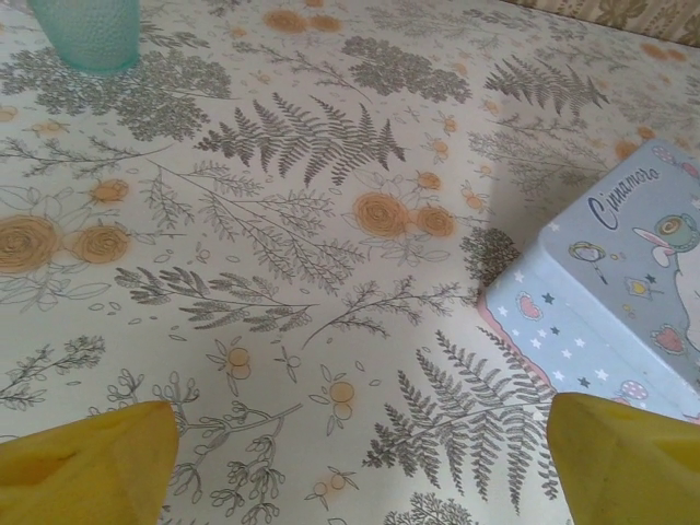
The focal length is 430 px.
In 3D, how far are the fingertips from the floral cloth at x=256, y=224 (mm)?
200

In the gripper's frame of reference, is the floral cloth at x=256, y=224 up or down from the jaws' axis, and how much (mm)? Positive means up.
-25

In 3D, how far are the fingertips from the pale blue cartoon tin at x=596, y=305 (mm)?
161

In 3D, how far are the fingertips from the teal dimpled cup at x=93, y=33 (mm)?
320

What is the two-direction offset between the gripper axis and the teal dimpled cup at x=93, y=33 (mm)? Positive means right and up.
(-177, 87)

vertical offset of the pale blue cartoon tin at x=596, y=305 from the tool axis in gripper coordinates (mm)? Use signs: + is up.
-36

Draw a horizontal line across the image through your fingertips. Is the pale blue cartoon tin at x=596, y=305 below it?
no

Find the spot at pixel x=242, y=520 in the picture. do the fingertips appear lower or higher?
higher

